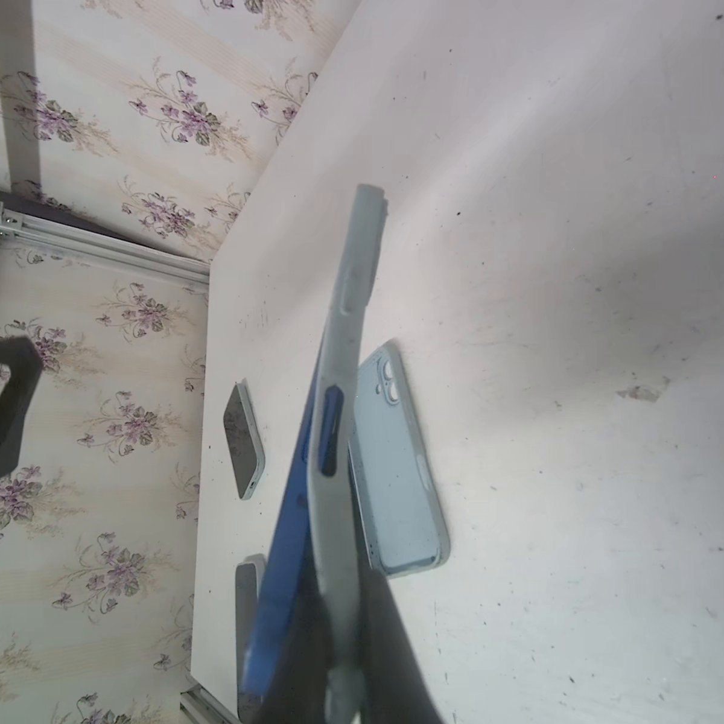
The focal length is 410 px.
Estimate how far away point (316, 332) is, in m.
0.438
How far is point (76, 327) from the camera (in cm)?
76.2
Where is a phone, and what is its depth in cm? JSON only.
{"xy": [247, 454], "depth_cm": 53.1}
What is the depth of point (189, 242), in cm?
86.1
